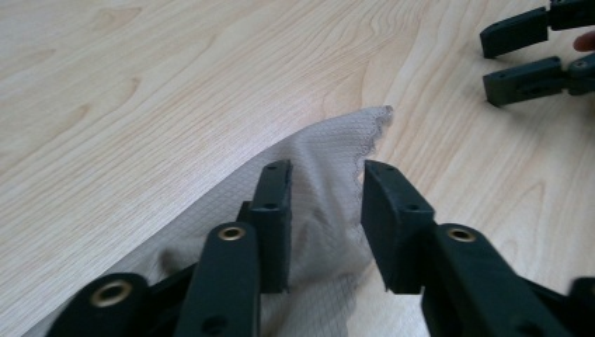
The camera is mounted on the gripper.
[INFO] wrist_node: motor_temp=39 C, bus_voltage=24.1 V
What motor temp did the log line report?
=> The motor temp was 39 C.
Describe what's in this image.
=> A grey cloth lies on a light wood-grain surface between the dark jaws of a gripper, with another dark two-fingered gripper at the upper right.
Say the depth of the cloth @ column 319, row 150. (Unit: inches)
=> 6.5 in
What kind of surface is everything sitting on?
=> Light wood-grain tabletop
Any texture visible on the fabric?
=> Yes, it has a fine, repeating textured weave.
